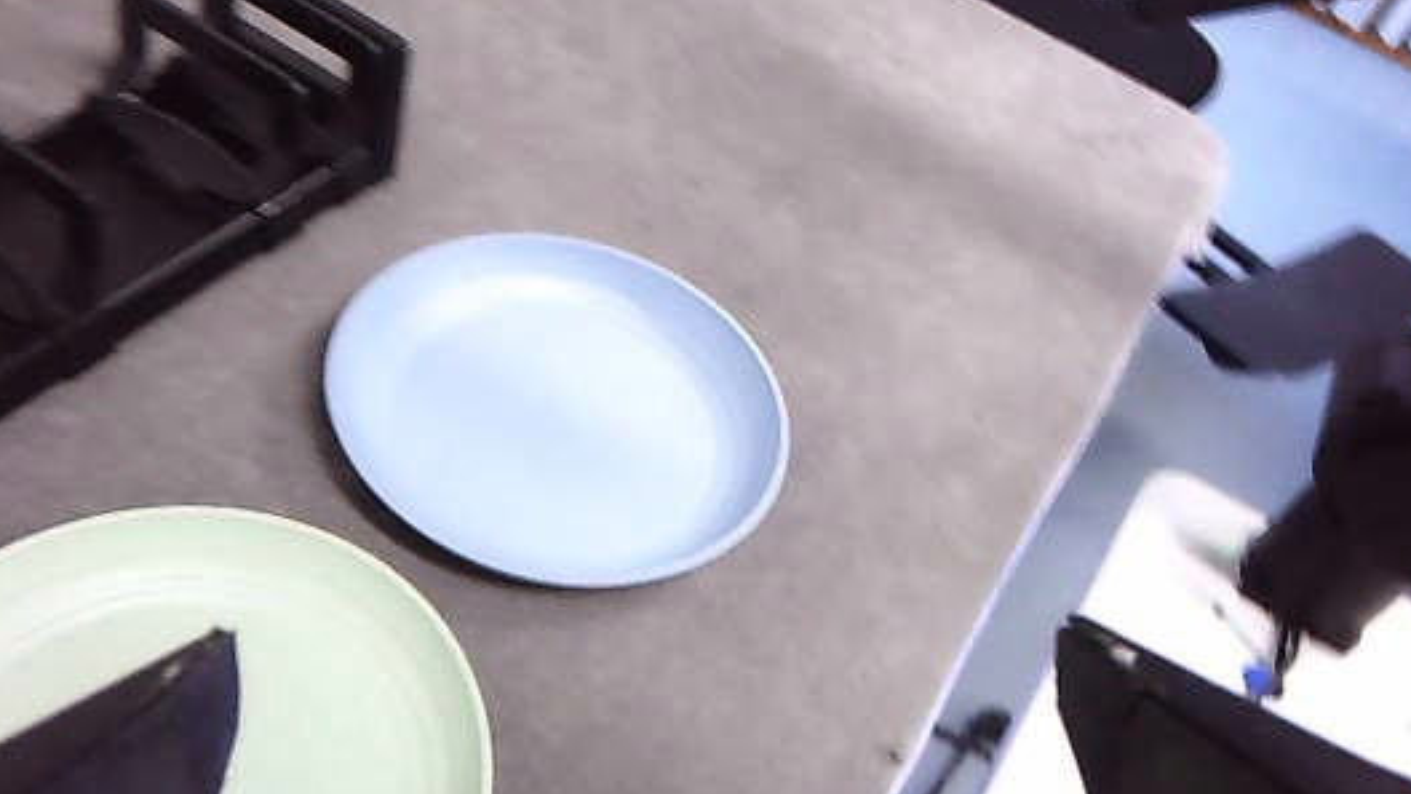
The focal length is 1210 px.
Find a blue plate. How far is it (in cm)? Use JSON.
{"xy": [559, 407], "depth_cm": 54.1}
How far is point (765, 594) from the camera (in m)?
0.501
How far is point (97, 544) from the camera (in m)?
0.421
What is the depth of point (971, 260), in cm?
68.9
